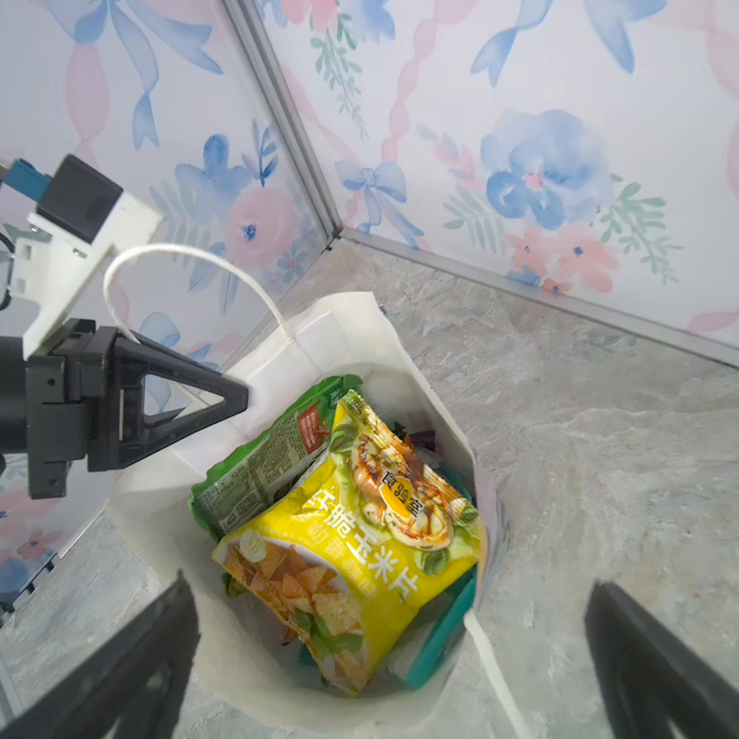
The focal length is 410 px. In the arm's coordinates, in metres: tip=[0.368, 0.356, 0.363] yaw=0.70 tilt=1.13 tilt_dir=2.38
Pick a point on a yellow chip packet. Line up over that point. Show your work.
Yellow chip packet: pixel (366, 542)
Where the gripper would land: (485, 677)
Offset right in the image ≈ -0.049 m
Offset up in the image ≈ 0.055 m
Image right, in the arm's axes = (cos(yaw), sin(yaw)) = (cos(0.70), sin(0.70)) = (0.765, 0.644)
Image up, in the arm's axes = (-sin(yaw), cos(yaw)) = (-0.644, 0.765)
Move = offset right · image right + offset up · image up = -0.049 · (0.765, 0.644) + 0.055 · (-0.644, 0.765) = (-0.073, 0.011) m
Target = tip + move = (0.368, 0.356) + (-0.073, 0.011) = (0.295, 0.367) m
Length of the move = √((-0.073)² + 0.011²) = 0.074 m
Lined up before the move (within 0.02 m)? 0.074 ≥ 0.02, so no
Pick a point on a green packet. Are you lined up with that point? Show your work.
Green packet: pixel (247, 481)
Where the gripper would land: (485, 677)
Offset right in the image ≈ -0.132 m
Offset up in the image ≈ 0.098 m
Image right, in the arm's axes = (cos(yaw), sin(yaw)) = (cos(0.70), sin(0.70)) = (0.765, 0.644)
Image up, in the arm's axes = (-sin(yaw), cos(yaw)) = (-0.644, 0.765)
Move = offset right · image right + offset up · image up = -0.132 · (0.765, 0.644) + 0.098 · (-0.644, 0.765) = (-0.164, -0.010) m
Target = tip + move = (0.368, 0.356) + (-0.164, -0.010) = (0.204, 0.346) m
Length of the move = √((-0.164)² + (-0.010)²) = 0.164 m
Lined up (within 0.02 m)? 0.164 ≥ 0.02, so no
